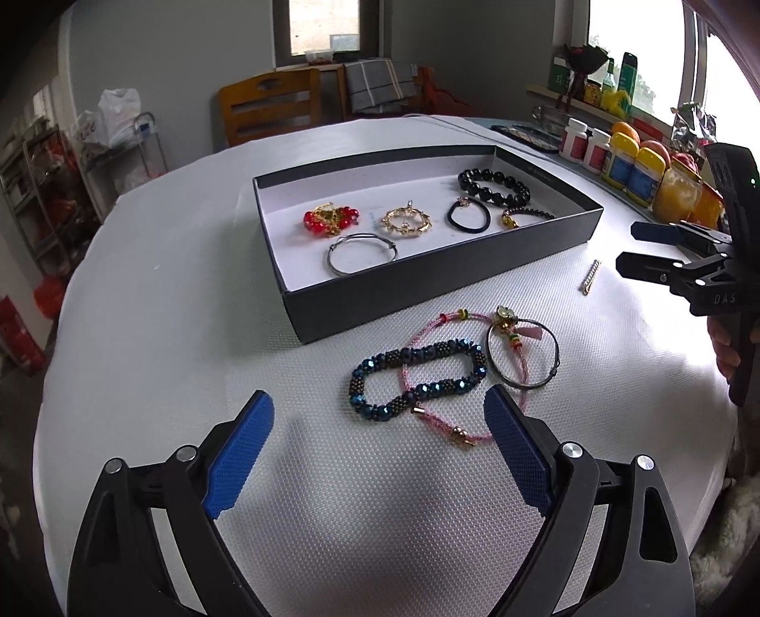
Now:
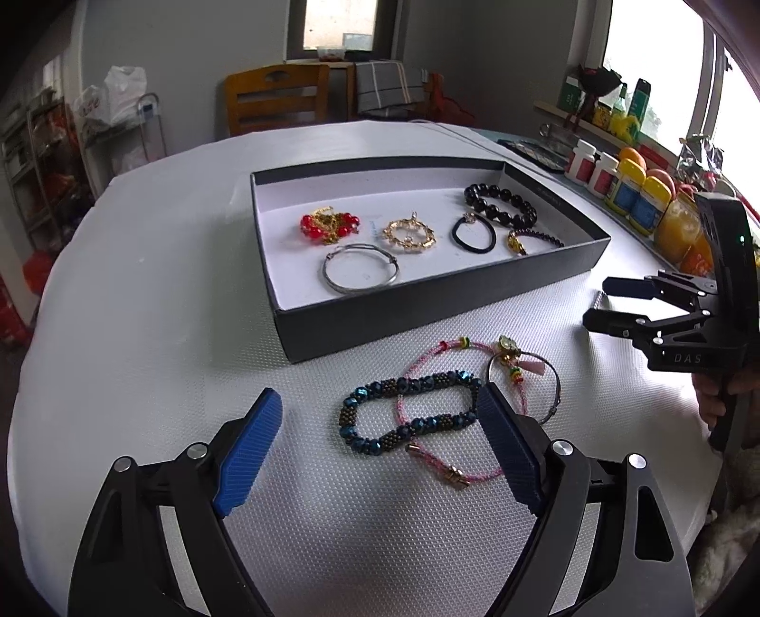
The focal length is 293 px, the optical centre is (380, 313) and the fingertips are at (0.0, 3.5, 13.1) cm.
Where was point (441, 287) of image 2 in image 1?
[439, 264]
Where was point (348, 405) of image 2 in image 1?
[357, 376]
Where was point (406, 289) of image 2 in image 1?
[404, 265]
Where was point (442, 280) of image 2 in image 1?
[437, 256]
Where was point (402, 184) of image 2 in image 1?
[398, 176]
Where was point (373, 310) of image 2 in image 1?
[376, 289]
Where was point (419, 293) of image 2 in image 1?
[418, 271]
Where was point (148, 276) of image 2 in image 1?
[163, 282]
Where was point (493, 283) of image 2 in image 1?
[489, 257]
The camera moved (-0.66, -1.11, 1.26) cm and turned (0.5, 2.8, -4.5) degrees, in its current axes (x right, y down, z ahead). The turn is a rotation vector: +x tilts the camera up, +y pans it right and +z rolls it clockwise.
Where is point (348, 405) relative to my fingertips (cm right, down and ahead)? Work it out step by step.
Same point in image 1: (357, 376)
Lens distortion: too large to triangulate
Depth by eye ≈ 12.9 cm
Right of the camera = (x - centre x) * depth / focal length = (348 - 380) * 12.9 / 293 = -1.4 cm
Down from the camera = (y - centre y) * depth / focal length = (405 - 313) * 12.9 / 293 = 4.1 cm
Offset = (right, down, depth) - fingertips = (-1.4, 4.1, 12.9) - (0.0, 3.5, 13.1) = (-1.4, 0.6, -0.2) cm
Between the fingers? yes
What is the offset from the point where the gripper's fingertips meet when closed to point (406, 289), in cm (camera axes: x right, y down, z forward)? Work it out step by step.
Same point in image 1: (404, 265)
Lens distortion: small
With the camera's turn undone = (404, 265) rotated by (-0.5, -2.8, 4.5) degrees = (393, 269)
Parallax in y = 269 - 289 = -20 px
Pixels from centre = 269 - 313 = -44 px
Depth = (focal length * move down - pixels from centre * move ahead) / parallax = (293 * (-1.11) - (-44) * 1.26) / (-20) = (-325.23 - (-55.44)) / (-20) = -269.79 / (-20) = 13.5 cm
Right of the camera = (x - centre x) * depth / focal length = (406 - 380) * 13.5 / 293 = 1.2 cm
Down from the camera = (y - centre y) * depth / focal length = (289 - 313) * 13.5 / 293 = -1.1 cm
Offset = (right, down, depth) - fingertips = (1.2, -1.1, 13.5) - (0.0, 3.5, 13.1) = (1.2, -4.6, 0.4) cm
Between the fingers? no
